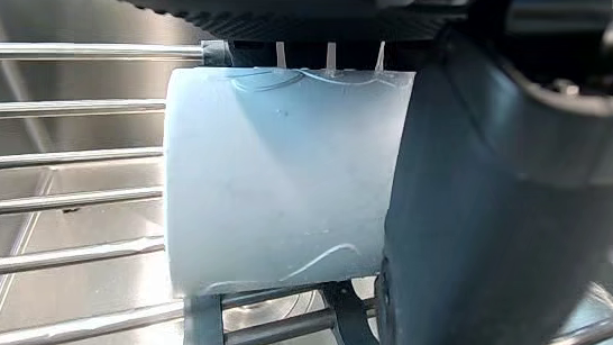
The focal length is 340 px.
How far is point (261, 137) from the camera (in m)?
0.08
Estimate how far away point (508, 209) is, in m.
0.05
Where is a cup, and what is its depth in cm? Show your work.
Position in the image: (275, 185)
Endpoints: (289, 70), (289, 287)
Apparent size = 287 − 70 = 217 px
Real size ≈ 5.4 cm
Depth = focal length × real size ÷ apparent size = 340 × 5.4 ÷ 217 = 8.5 cm
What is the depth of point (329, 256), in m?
0.08
